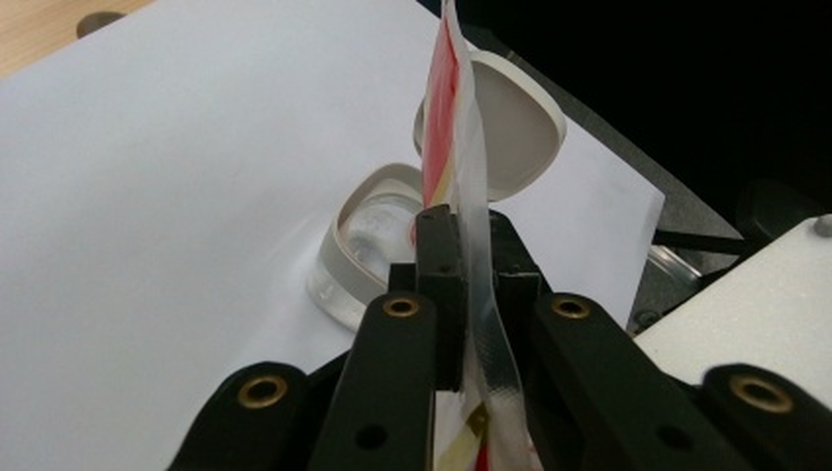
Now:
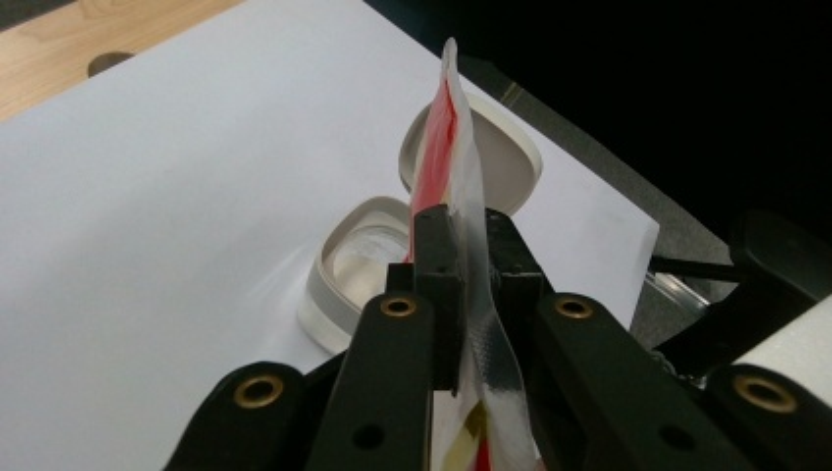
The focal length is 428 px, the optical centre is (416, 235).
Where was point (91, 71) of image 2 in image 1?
[80, 32]
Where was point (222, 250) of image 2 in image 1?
[229, 220]
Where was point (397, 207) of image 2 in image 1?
[410, 174]
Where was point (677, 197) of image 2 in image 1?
[675, 169]
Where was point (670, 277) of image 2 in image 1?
[663, 249]
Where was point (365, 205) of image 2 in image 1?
[378, 173]
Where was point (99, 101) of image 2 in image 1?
[92, 64]
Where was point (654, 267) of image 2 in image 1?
[655, 240]
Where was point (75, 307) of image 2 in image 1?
[81, 278]
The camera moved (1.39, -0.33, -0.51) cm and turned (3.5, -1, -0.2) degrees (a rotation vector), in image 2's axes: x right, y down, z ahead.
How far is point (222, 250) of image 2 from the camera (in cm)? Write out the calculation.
In image 1: (229, 220)
Lens distortion: small
Corrected for the turn = (229, 220) rotated by (-3.5, 1, 0.2) degrees = (238, 246)
Shift in x = 238 - 222 = 16 px
Pixels from centre = 238 - 416 = -178 px
Depth = (focal length * move right - pixels from centre * move ahead) / shift = (428 * 1.39 - (-178) * (-0.51)) / 16 = (594.92 - 90.78) / 16 = 504.14 / 16 = 31.5 cm
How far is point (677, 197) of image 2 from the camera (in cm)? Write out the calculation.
In image 1: (675, 169)
Lens distortion: small
Corrected for the turn = (675, 169) rotated by (-3.5, 1, 0.2) degrees = (684, 196)
Shift in x = 684 - 677 = 7 px, too small to triangulate
Depth ≈ 116.0 cm
